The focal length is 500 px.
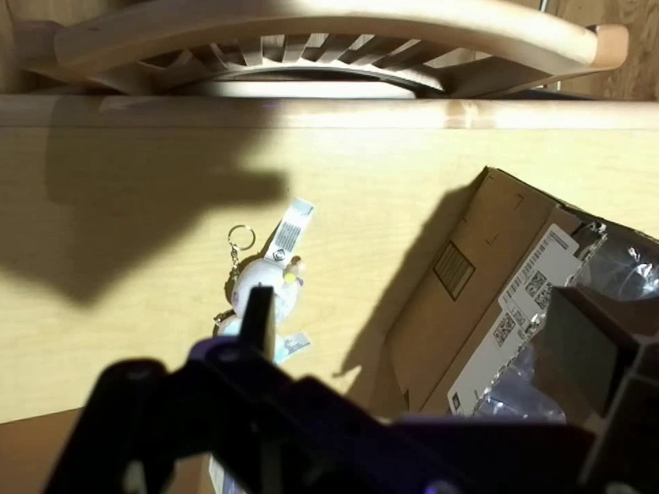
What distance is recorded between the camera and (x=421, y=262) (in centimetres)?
56.7

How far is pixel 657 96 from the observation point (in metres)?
1.393

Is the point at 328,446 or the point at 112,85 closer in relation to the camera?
the point at 328,446

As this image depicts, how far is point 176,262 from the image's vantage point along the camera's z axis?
52.6 centimetres

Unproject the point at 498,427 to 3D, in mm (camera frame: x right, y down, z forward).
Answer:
(32, 34, 95)

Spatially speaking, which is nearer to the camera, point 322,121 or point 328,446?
point 328,446

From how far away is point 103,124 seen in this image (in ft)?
1.510

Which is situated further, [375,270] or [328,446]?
[375,270]

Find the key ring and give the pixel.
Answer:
(241,231)

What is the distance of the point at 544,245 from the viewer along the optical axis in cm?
39.0

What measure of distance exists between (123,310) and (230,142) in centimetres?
21.9

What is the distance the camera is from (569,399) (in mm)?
515

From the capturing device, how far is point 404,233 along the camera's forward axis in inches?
21.69

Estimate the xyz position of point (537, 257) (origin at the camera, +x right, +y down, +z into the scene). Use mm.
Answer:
(161, 8, 394)

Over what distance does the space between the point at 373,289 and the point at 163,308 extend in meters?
0.234

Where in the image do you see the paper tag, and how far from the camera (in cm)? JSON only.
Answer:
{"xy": [292, 226], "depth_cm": 52.8}

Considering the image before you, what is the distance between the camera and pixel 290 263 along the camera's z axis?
54.5 centimetres

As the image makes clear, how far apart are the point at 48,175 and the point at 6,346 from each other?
205 millimetres

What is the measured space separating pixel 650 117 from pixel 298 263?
400mm
